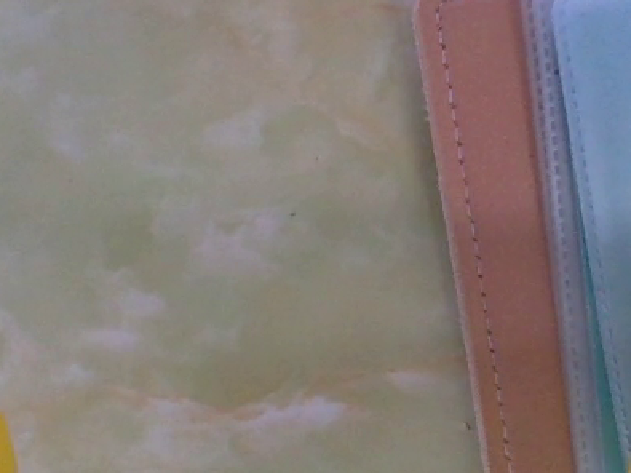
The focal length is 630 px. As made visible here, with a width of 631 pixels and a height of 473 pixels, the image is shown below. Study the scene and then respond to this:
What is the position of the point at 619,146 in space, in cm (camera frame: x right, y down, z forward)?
(4.6, -1.4, 9.4)

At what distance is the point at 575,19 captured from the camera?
0.092 meters

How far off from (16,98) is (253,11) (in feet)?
0.147

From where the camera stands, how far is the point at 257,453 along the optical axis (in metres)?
0.108

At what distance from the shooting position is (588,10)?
9.2 centimetres

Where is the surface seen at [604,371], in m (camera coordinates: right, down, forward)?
(0.044, 0.021, 0.097)

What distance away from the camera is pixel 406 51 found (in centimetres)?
10.2

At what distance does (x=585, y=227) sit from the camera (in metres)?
0.094

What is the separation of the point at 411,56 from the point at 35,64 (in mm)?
65

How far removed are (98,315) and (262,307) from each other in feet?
0.096

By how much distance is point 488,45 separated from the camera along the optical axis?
10.1 cm

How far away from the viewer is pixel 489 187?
102 millimetres

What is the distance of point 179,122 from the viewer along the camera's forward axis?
107 millimetres

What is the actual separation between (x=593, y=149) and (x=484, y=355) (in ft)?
0.120

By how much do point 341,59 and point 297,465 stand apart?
0.069 metres

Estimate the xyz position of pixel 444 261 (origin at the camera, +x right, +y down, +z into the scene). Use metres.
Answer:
(0.021, 0.004, 0.103)

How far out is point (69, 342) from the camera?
4.35 inches

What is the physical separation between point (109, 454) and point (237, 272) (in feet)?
0.130
